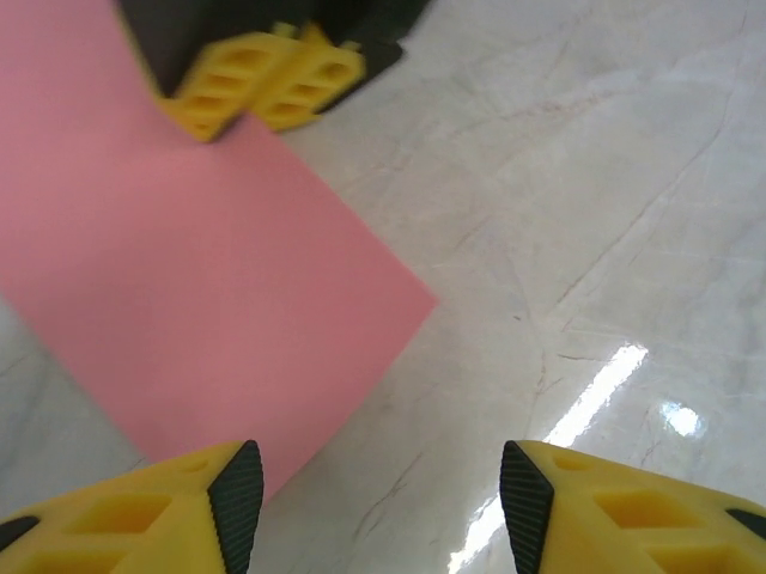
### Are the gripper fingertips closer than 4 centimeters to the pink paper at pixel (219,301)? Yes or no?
no

